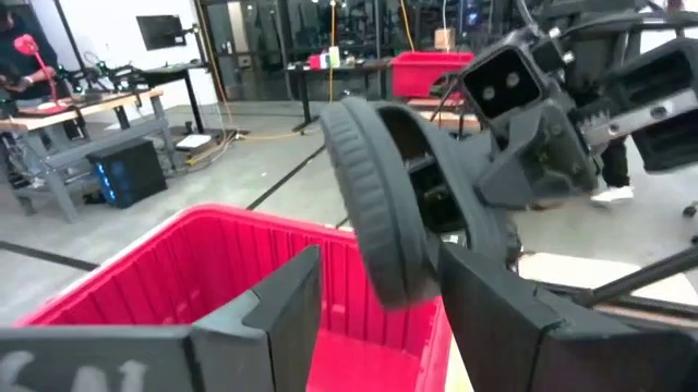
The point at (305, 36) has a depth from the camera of 4.9 m.
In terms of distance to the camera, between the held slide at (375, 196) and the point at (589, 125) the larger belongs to the point at (589, 125).
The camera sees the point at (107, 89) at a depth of 3.3 m.
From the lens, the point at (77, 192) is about 3.1 m away.
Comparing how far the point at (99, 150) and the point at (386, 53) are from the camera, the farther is the point at (386, 53).
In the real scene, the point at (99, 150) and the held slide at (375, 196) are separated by 3.5 m, point to point.
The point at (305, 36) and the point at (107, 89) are 2.6 m apart.
